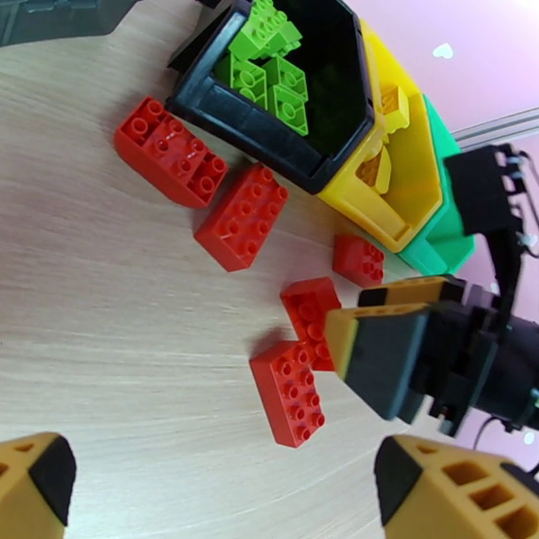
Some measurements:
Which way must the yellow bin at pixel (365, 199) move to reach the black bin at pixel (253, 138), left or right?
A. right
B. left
B
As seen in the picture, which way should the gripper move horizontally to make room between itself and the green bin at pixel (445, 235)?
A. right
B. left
B
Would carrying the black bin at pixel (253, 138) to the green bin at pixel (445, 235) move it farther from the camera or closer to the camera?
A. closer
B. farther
B
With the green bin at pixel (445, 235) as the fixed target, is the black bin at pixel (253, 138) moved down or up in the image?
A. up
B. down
B
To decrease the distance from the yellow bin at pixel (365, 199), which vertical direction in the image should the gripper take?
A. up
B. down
A
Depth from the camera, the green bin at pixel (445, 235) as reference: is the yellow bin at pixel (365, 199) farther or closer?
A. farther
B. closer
B
